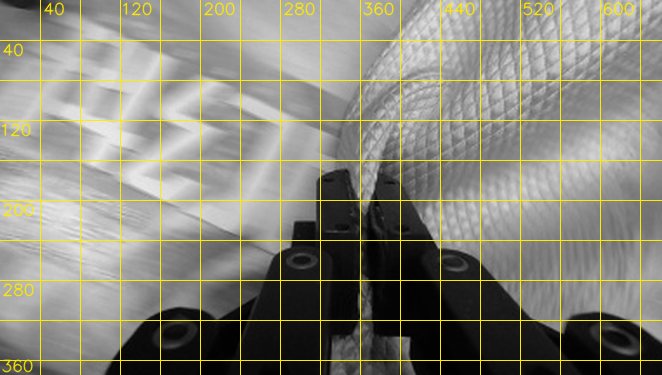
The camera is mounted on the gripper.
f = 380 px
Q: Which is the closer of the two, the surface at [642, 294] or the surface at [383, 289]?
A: the surface at [383, 289]
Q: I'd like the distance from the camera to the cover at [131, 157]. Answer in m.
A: 0.12 metres
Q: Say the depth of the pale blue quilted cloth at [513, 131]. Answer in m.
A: 0.10 metres
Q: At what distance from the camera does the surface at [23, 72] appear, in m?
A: 0.12 metres
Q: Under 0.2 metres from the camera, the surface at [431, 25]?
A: yes
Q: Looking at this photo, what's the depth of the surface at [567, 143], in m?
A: 0.12 metres
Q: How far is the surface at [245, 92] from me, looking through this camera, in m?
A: 0.13 metres
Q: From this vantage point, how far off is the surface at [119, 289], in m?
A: 0.11 metres
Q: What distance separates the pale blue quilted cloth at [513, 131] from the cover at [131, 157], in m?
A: 0.11 metres
